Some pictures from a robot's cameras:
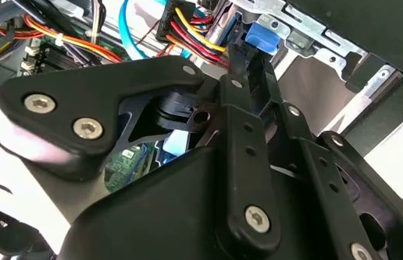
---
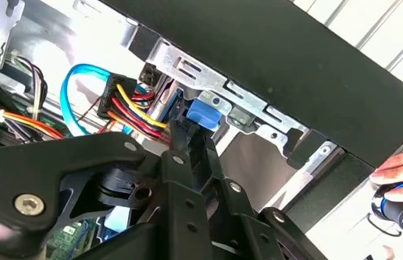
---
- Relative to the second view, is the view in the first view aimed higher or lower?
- lower
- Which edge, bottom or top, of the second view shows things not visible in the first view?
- top
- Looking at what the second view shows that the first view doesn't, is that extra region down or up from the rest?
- up
